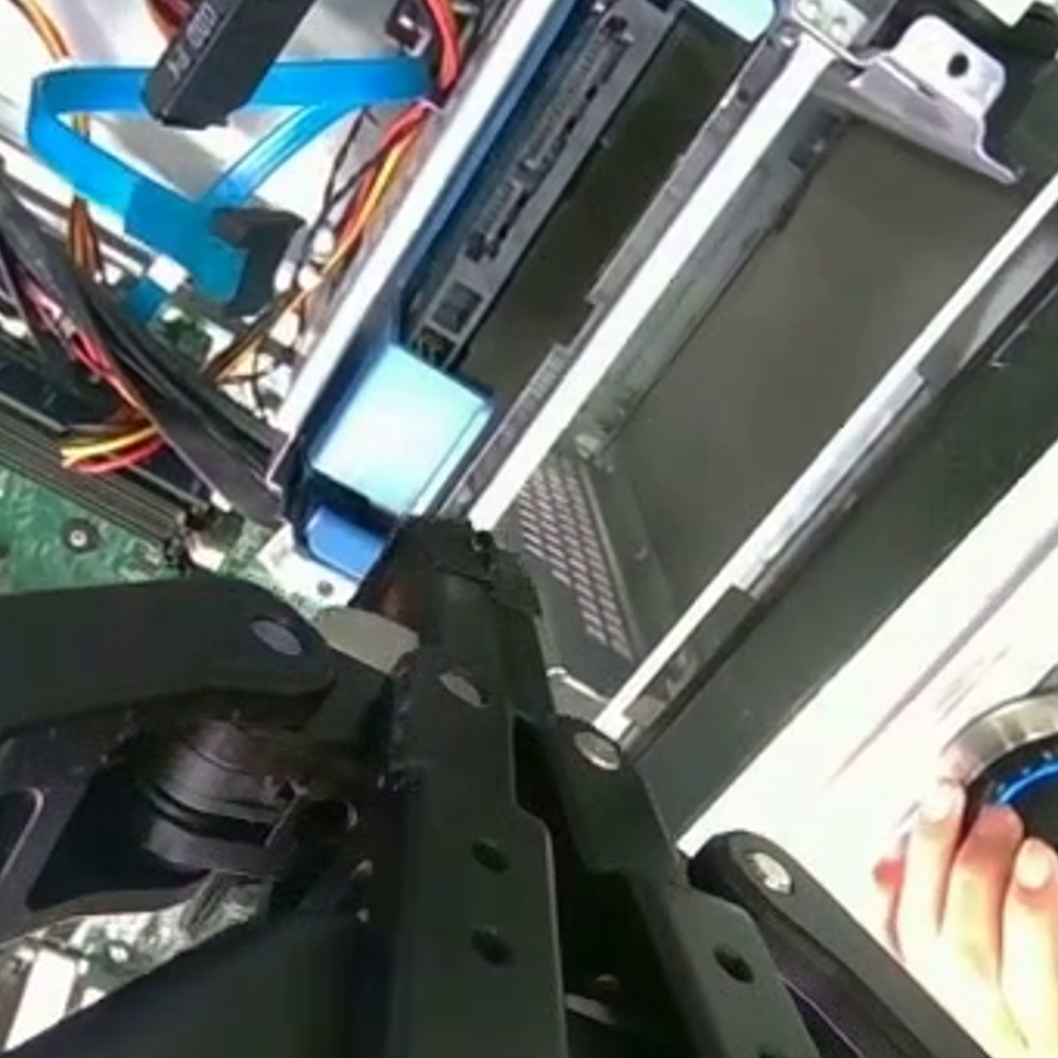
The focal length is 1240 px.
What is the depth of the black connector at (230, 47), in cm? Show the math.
Physical span ≈ 1.3 cm
Edge pixels: (188, 19), (266, 71)
Apparent span = √((266 − 188)² + (71 − 19)²) = 94 px
Distance from the camera = focal length × physical span / apparent span = 1240 × 1.3 / 94 = 17.1 cm
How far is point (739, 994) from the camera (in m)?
0.089
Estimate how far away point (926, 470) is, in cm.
19.5
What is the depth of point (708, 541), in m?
0.275
